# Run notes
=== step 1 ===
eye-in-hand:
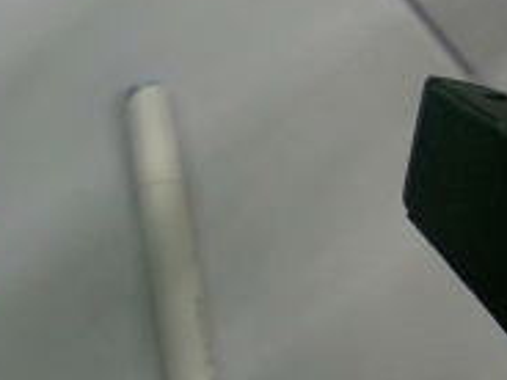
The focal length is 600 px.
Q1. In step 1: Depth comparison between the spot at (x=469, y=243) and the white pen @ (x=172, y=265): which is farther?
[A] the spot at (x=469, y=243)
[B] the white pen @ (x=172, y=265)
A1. B

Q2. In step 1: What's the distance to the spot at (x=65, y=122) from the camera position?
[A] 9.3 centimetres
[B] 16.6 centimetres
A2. B

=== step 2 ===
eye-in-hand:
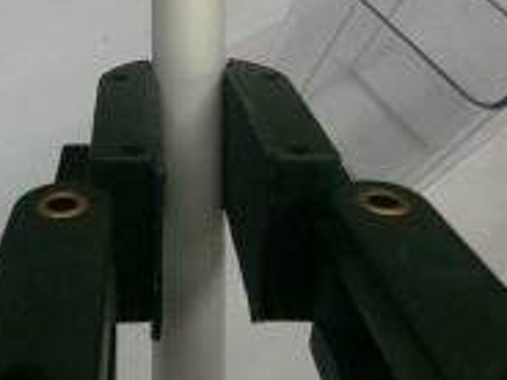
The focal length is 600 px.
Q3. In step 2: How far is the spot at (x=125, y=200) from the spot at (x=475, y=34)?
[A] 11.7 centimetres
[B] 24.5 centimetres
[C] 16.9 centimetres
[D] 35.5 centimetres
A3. B

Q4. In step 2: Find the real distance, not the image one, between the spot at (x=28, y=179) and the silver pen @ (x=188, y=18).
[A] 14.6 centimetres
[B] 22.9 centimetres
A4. A

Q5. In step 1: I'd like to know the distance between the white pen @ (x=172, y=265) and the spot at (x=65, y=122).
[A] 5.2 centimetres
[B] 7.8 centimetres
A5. A

